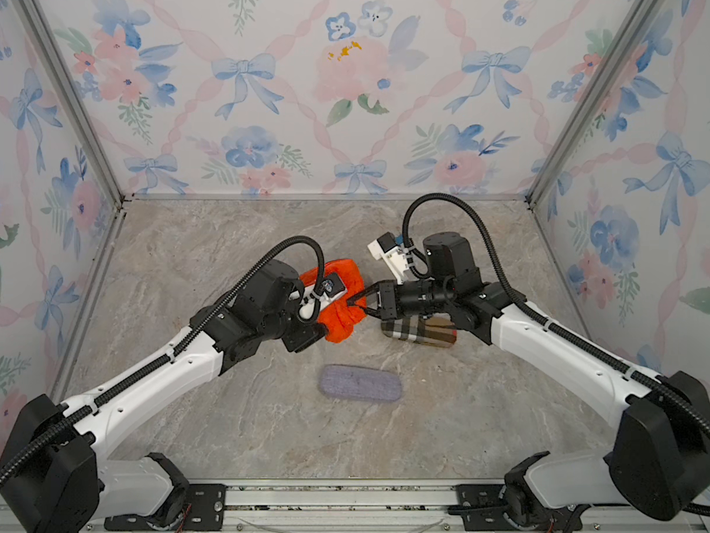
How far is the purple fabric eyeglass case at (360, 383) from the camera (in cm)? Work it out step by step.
Edge pixels: (318, 379), (403, 387)
Real span ≈ 17.1 cm
Span in the image = √((403 - 318)² + (387 - 379)²) = 85 px
Focal length ≈ 440 px
Distance from the camera = focal length × real span / span in the image = 440 × 17.1 / 85 = 88.5 cm
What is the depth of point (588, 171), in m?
1.058
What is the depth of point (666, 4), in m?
0.828
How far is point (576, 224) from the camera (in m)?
1.092
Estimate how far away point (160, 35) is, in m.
0.919
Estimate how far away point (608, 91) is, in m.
0.974
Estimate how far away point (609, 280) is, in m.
0.982
